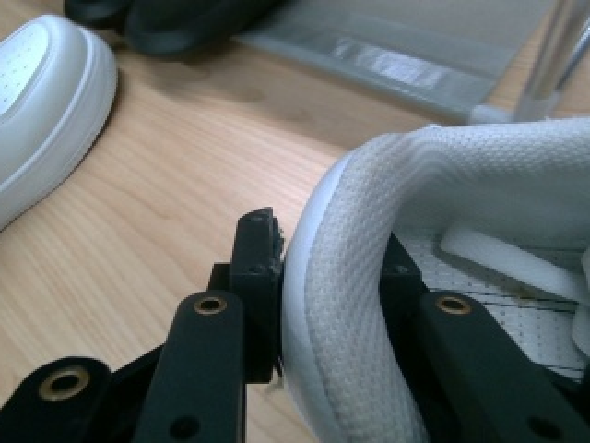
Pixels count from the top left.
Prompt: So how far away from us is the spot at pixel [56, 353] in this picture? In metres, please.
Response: 0.224 m

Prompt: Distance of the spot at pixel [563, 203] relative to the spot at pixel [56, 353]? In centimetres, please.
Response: 25.3 cm

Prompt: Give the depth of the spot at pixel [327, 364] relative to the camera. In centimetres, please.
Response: 6.8 cm

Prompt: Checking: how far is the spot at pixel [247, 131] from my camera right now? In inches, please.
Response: 9.5 in

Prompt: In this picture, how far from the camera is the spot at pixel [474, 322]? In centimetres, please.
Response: 6.8 cm

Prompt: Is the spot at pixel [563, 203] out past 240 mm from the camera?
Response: No

